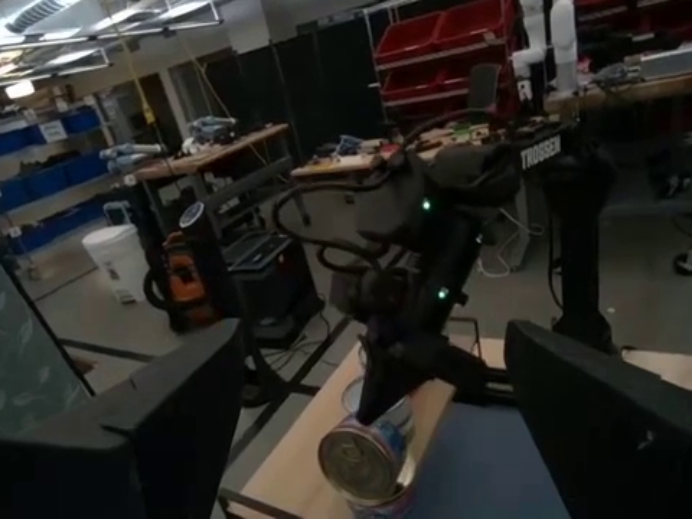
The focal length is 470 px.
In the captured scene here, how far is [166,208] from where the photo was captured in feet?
11.692

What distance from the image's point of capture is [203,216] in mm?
2031

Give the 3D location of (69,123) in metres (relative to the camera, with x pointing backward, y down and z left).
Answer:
(-5.366, -1.595, 3.237)

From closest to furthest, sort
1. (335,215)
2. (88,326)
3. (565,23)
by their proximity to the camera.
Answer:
(565,23), (88,326), (335,215)

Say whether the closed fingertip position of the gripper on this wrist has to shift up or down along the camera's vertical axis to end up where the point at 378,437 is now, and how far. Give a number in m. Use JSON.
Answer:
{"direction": "down", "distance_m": 0.160}

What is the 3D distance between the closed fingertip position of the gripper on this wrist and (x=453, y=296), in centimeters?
31.8

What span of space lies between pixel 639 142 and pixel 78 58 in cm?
587.5

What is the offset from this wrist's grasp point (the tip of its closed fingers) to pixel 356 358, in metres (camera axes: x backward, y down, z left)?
(-0.673, 0.146, -0.009)

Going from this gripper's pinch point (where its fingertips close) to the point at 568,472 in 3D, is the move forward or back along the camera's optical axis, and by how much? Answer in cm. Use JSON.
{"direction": "back", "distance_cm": 2.5}

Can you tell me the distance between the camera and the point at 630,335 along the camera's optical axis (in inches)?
84.71

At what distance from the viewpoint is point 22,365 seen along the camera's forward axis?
1.584 meters

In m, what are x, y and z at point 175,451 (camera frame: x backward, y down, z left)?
(-0.071, 0.030, 0.026)

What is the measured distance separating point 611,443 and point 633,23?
4173mm

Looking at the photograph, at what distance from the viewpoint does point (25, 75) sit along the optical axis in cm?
522.0

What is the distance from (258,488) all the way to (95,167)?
5.888m

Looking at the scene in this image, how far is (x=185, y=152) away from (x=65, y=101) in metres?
2.760

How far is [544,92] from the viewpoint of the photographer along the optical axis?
2.454m

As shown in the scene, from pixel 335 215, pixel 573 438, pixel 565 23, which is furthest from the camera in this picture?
pixel 335 215

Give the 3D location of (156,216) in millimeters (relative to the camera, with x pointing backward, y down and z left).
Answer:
(-3576, -329, 1471)

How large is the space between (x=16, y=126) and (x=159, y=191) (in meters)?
2.626

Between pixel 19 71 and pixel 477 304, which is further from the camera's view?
pixel 19 71

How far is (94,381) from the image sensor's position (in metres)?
2.851

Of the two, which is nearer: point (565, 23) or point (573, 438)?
point (573, 438)

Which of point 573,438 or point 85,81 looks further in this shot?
point 85,81

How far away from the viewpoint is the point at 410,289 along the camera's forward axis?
40.1 cm

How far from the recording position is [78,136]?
17.925 feet

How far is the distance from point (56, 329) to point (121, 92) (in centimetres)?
313.2
